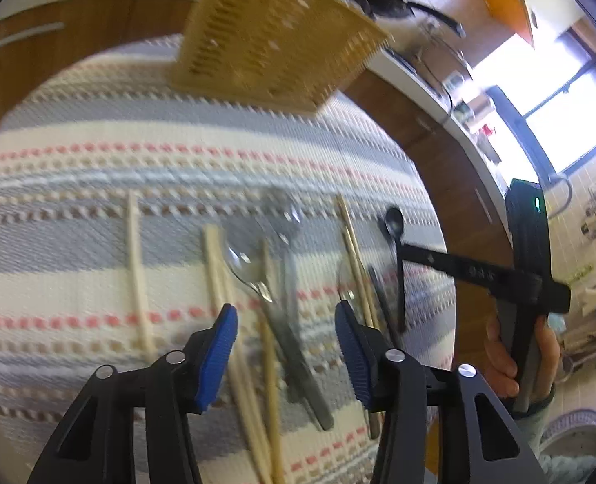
<question>Quick one: depth of the surface at column 321, row 450?</question>
<answer>~13.8 centimetres</answer>
<question>What distance is the surface at column 399, row 308 from the camera at?</question>
<answer>~23.8 centimetres</answer>
<question>From this vantage point, how far off is the surface at column 92, row 230?</question>
<answer>~11.7 centimetres</answer>
<question>Depth to the surface at column 295, row 424, please.</question>
<answer>~13.9 centimetres</answer>
<question>Quick one: depth of the surface at column 223, row 245?</question>
<answer>~16.4 centimetres</answer>
<question>I want to know how far the surface at column 399, row 308 is from the surface at column 134, row 273.</question>
<answer>~23.7 centimetres</answer>
<question>Is the surface at column 313, row 306 located more distant from the camera compared to the surface at column 134, row 273? (Y/N)</question>
<answer>Y</answer>
